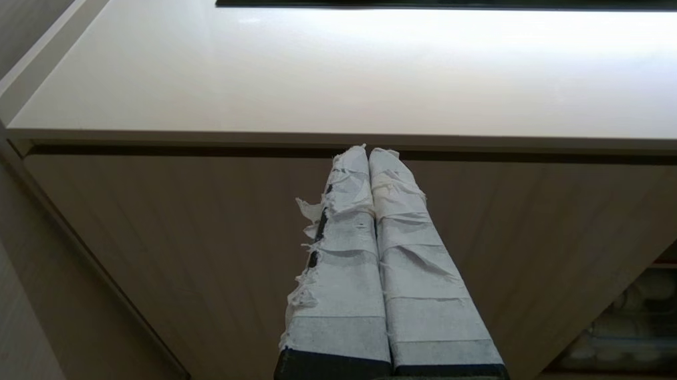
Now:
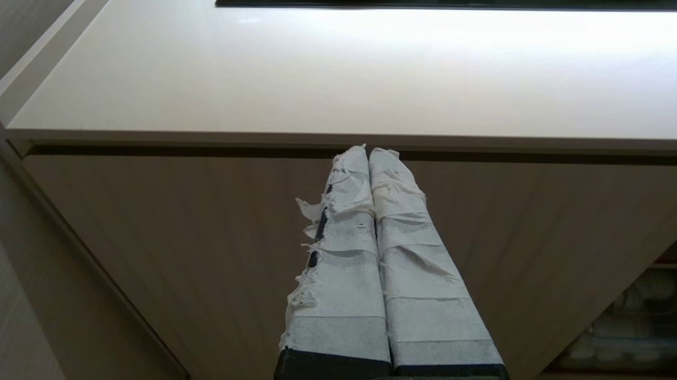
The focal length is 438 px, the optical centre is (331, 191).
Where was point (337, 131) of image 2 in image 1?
[337, 130]
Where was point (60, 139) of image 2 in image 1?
[61, 139]
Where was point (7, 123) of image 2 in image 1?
[8, 123]
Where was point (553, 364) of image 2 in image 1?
[553, 364]
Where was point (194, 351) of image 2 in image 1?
[194, 351]
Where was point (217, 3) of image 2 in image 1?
[217, 3]
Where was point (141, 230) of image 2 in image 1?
[141, 229]
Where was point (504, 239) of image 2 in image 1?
[504, 239]
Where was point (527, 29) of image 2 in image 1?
[527, 29]
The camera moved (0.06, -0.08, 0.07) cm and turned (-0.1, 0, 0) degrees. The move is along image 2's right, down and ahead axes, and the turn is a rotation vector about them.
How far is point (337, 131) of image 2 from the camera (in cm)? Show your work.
Match in image 1: (337, 130)
Lens distortion: small
With the camera's turn undone = (337, 130) rotated by (0.1, 0, 0) degrees = (337, 129)
Shift in y = 129 - 131 = -2 px, too small to triangulate
Depth: about 45.7 cm
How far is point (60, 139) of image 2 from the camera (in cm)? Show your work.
Match in image 1: (61, 139)
Lens distortion: small
With the camera's turn undone = (61, 139) rotated by (0.1, 0, 0) degrees = (61, 138)
Shift in x = 61 - 60 = 1 px, too small to triangulate
Depth: about 48.9 cm
